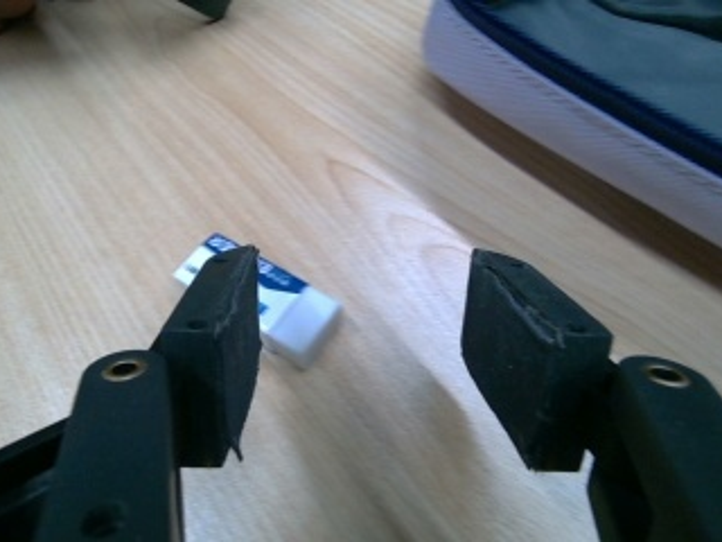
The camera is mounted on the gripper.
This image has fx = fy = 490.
**Which is farther out, the pencil case at 657,125 or pixel 328,226?**
pixel 328,226

**What depth does the camera see the eraser at 296,315 at? I need it in centimeters.**
12.2 centimetres

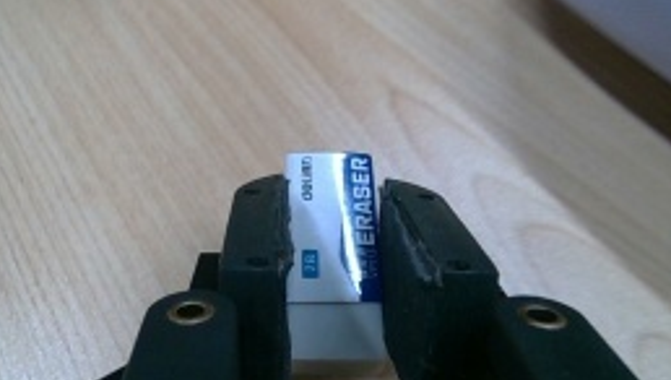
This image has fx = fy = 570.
**Which is farther out, the white eraser at 334,238 or pixel 118,147?**
pixel 118,147

**What depth does the camera see pixel 622,352 at? I need it in centimeters.**
11.0 centimetres

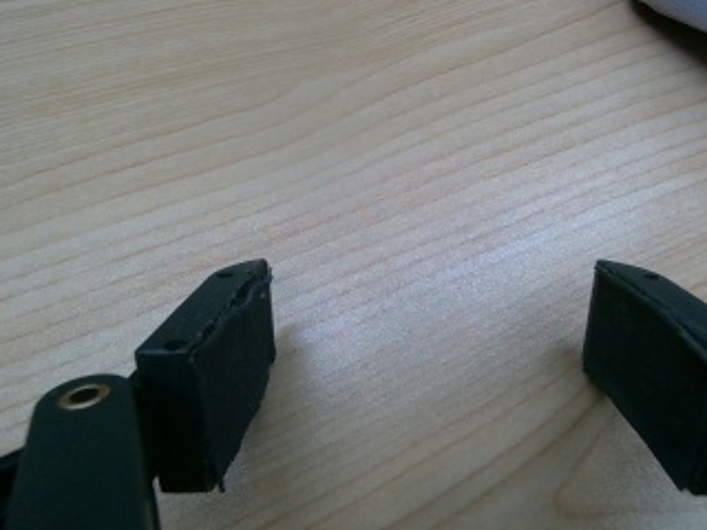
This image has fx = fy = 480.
**Which is farther out, pixel 5,206 or pixel 407,314?**
pixel 5,206

**What depth does the camera see pixel 356,383 at? I need it in centimeters.**
10.6 centimetres

